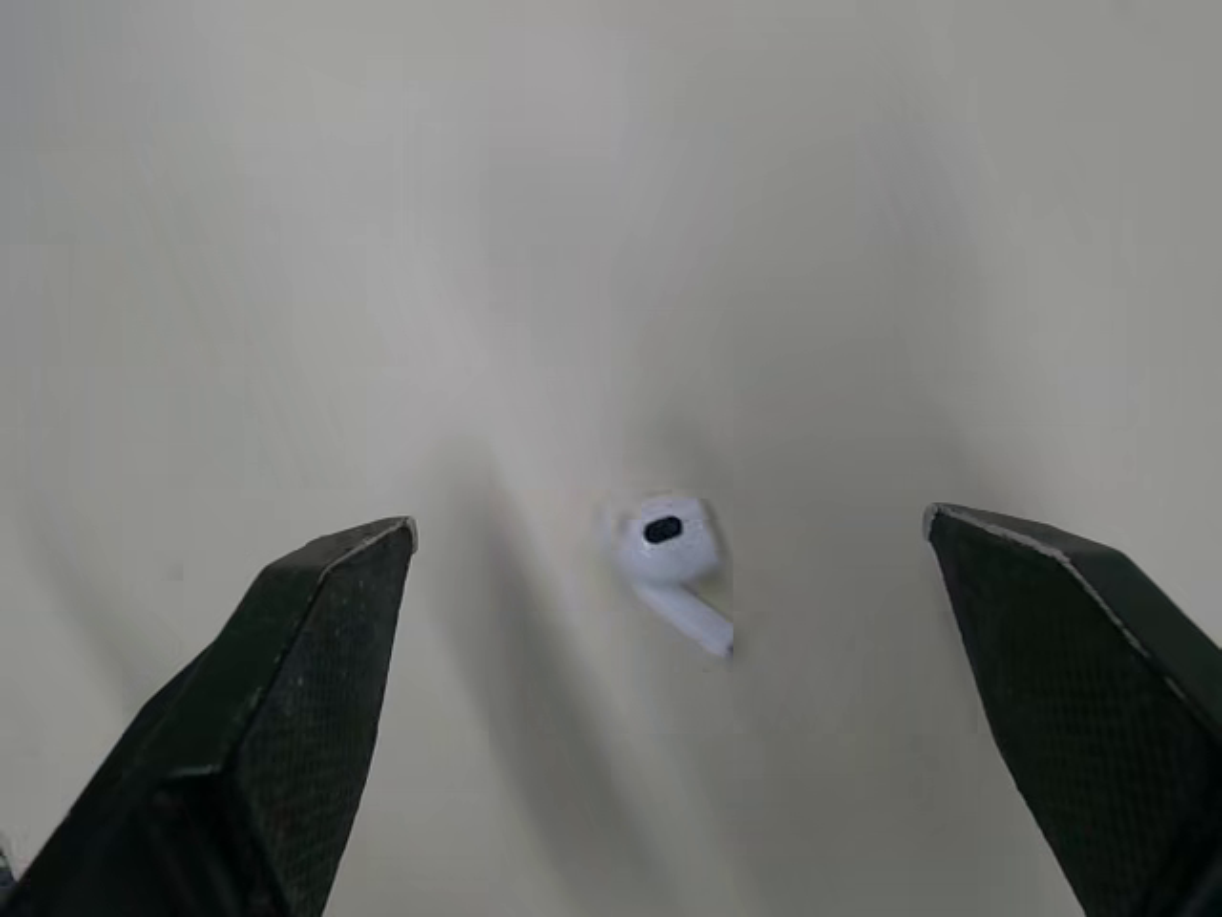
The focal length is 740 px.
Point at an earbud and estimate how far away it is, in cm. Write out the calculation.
Position in the image: (663, 545)
Edges: (654, 497), (684, 633)
Apparent size = sqrt((684 - 654)^2 + (633 - 497)^2) = 139 px
True size: about 2.5 cm
Depth = focal length * true size / apparent size = 740 * 2.5 / 139 = 13.3 cm
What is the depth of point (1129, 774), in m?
0.064
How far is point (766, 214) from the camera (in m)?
0.122
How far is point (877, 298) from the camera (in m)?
0.123
